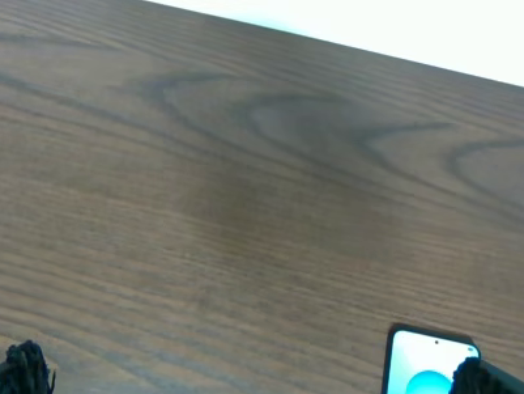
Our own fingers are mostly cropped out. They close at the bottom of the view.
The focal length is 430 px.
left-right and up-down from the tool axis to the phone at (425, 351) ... Right 0.14 meters; down 0.16 meters.
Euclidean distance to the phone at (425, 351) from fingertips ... 0.29 meters.
